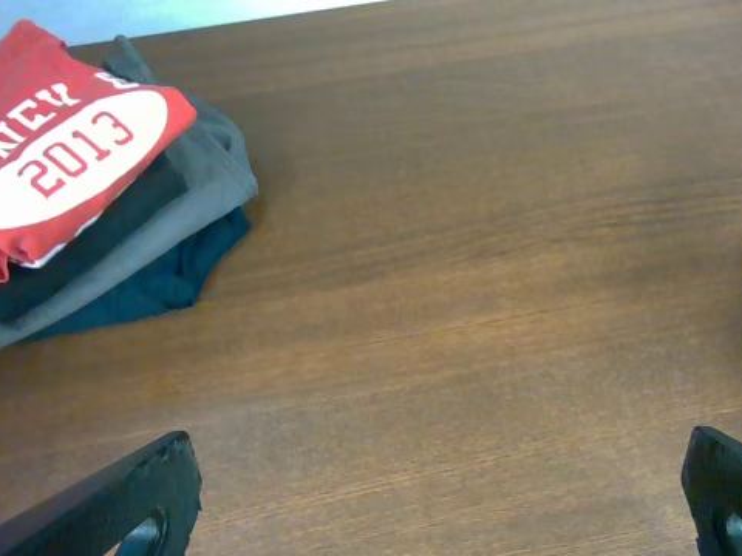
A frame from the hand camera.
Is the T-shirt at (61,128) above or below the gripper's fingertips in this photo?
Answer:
Above.
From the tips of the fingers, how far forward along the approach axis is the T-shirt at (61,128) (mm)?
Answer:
290 mm.
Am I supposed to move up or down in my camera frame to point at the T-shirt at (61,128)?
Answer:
Up.
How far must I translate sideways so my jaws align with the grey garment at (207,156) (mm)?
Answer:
203 mm left.
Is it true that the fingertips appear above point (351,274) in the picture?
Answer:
No.
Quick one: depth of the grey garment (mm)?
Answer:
427 mm.
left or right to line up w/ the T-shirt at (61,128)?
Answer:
Left.
